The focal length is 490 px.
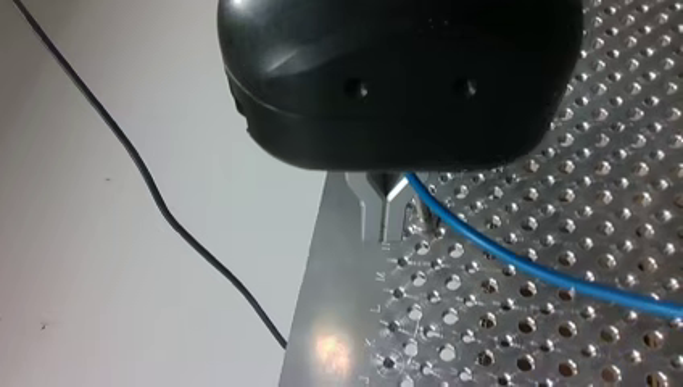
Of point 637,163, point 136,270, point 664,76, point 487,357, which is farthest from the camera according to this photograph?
point 136,270

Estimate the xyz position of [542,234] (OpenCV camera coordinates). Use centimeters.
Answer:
(11.3, 1.5, 28.3)

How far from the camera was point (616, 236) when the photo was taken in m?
0.273

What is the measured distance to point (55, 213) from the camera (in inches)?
50.39

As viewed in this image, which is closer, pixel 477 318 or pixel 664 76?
pixel 477 318

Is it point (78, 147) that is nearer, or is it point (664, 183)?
point (664, 183)

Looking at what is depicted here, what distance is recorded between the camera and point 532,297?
269mm

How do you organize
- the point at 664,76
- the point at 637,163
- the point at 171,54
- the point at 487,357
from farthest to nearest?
1. the point at 171,54
2. the point at 664,76
3. the point at 637,163
4. the point at 487,357

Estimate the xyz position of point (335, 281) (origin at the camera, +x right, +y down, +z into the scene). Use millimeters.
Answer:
(-7, 45, 301)

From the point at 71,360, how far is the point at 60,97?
82.6 centimetres

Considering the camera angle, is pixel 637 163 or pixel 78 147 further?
pixel 78 147

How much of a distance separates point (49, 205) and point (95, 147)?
7.67 inches

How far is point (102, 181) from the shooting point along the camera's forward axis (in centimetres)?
129.5

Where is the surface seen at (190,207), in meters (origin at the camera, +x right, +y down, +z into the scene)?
(-0.393, -0.004, 1.233)

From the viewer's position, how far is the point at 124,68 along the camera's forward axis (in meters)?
1.533

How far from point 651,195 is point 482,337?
0.415 ft

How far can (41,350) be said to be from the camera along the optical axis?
3.634 feet

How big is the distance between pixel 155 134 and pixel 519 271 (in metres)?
1.291

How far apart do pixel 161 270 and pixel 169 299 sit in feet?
0.259

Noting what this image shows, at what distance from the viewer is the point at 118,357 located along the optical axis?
1054 mm

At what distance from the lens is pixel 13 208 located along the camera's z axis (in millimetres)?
1321

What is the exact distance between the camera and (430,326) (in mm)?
276

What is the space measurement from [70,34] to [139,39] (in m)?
0.302
